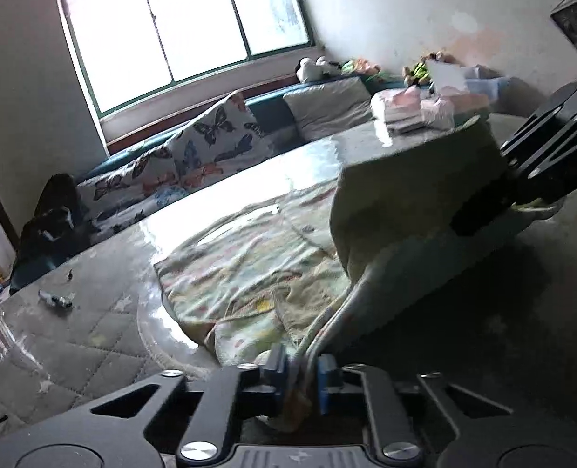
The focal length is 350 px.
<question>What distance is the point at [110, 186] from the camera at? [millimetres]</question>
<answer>about 1757 mm</answer>
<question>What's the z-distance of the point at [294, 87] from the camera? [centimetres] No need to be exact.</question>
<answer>about 233 cm</answer>
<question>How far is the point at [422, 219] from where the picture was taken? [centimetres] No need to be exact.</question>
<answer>about 19 cm</answer>
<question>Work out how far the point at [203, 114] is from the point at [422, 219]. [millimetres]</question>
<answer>about 2001 mm</answer>
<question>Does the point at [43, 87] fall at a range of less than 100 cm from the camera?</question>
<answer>nope</answer>
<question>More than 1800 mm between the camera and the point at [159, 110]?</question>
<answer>yep</answer>
